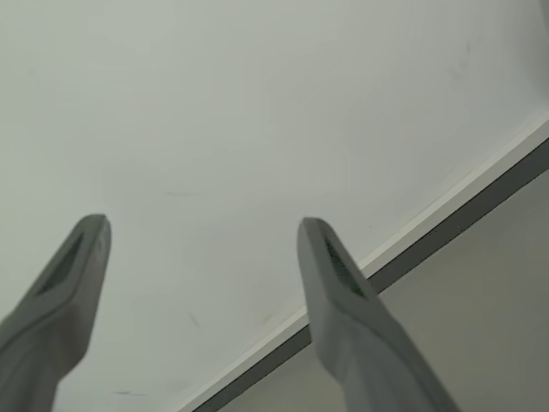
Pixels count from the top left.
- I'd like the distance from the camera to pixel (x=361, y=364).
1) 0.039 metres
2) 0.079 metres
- 2)
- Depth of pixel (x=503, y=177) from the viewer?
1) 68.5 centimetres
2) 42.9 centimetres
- 1)
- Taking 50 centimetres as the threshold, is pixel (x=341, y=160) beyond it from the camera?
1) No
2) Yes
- 2)
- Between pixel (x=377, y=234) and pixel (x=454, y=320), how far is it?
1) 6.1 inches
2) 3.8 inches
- 1)
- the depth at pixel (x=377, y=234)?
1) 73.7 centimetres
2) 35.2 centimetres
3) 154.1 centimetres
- 1)
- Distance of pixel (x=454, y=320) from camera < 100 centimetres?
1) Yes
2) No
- 1)
